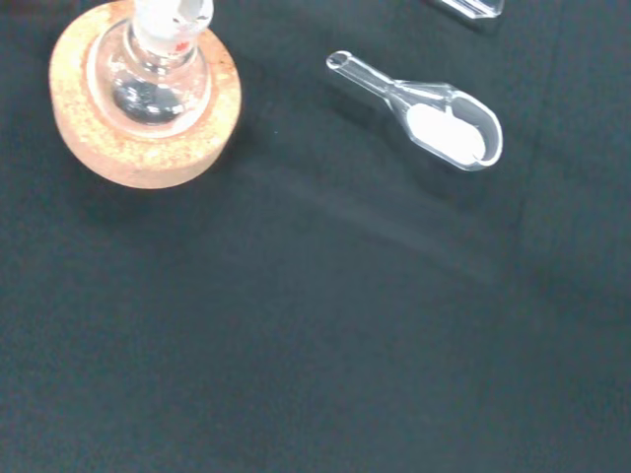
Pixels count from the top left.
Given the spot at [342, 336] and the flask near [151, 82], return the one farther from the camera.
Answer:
The spot at [342, 336]
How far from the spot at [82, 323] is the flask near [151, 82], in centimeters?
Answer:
10.5 centimetres
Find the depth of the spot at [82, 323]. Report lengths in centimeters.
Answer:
25.7 centimetres
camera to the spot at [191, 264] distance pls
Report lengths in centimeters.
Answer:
27.9 centimetres
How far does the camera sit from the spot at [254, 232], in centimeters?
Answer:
29.3 centimetres
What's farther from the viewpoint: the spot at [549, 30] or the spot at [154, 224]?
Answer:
The spot at [549, 30]
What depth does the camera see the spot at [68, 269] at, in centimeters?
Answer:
26.0 centimetres
